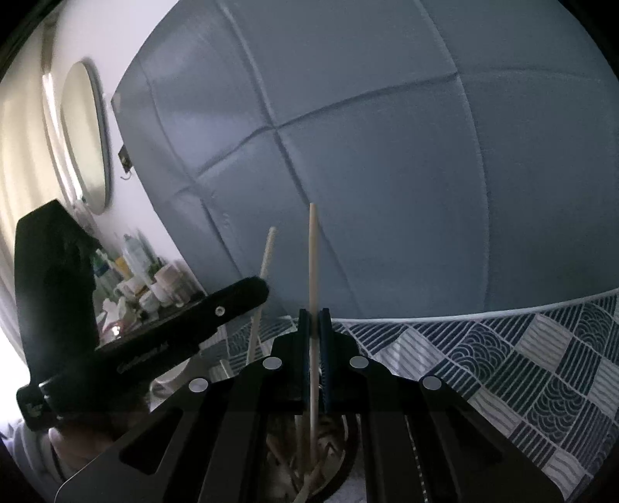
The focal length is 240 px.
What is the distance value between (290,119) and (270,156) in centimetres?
5.6

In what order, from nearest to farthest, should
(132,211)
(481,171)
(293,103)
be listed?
(481,171) → (293,103) → (132,211)

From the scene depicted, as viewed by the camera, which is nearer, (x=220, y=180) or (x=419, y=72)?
(x=419, y=72)

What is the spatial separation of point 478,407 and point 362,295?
0.767 feet

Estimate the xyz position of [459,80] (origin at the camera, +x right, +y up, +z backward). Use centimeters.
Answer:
(13.9, 16.3, -13.9)

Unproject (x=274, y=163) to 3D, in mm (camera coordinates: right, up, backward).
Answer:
(-41, 116, -274)

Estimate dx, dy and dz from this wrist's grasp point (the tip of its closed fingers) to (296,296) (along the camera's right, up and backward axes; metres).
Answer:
(-0.022, -0.032, -0.284)

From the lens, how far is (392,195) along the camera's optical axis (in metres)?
0.24

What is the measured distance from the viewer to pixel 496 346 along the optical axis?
0.23 metres

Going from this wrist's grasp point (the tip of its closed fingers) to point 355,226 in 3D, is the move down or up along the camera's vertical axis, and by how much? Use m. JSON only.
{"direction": "up", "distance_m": 0.075}

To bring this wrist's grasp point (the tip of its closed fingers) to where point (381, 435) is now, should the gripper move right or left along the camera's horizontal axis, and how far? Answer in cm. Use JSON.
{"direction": "right", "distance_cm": 1.8}

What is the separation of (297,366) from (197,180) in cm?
36.2

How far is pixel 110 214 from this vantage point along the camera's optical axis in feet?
2.01

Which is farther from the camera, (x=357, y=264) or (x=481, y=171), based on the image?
(x=357, y=264)

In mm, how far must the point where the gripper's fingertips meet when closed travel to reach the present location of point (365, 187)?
175

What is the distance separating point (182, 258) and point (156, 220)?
114 millimetres

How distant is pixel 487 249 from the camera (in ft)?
0.73

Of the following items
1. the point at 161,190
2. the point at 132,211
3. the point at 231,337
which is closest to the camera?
the point at 161,190

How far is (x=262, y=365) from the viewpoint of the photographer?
7.8 cm

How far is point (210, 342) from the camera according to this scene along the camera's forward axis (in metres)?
0.48

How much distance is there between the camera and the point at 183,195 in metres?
0.39

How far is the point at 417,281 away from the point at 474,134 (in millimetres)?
198

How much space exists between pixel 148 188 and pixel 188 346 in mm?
487

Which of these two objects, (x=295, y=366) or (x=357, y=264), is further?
(x=357, y=264)

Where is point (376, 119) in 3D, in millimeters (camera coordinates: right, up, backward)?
(67, 136, -199)

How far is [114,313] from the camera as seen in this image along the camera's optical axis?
501 millimetres

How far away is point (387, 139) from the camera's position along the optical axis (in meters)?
0.21
